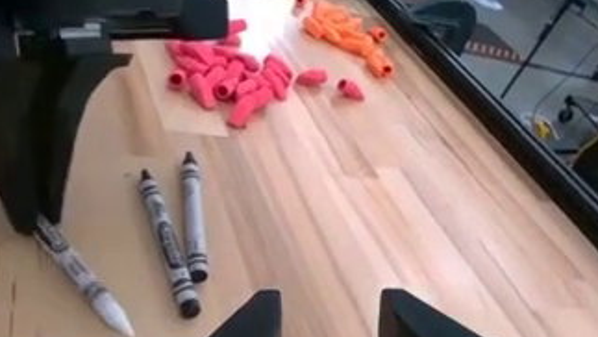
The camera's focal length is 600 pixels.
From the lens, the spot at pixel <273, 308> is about 9.4 centimeters away.
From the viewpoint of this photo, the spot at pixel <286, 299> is 27.4 centimeters away.
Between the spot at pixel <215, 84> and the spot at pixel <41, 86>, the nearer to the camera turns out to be the spot at pixel <41, 86>.
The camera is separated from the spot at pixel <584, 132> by 279.0 centimeters.
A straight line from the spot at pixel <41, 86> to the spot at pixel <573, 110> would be 311.2 centimeters long.
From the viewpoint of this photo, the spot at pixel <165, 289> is 25.1 centimeters away.
